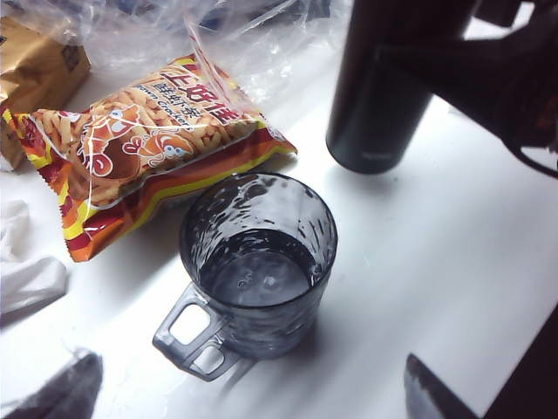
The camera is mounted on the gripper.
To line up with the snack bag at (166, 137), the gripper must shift left.
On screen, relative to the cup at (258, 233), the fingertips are lower.
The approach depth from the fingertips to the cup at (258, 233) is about 0.152 meters.
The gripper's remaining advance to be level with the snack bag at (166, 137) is 0.192 meters.
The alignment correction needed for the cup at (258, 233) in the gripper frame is 0.010 meters to the left and 0.058 meters down.
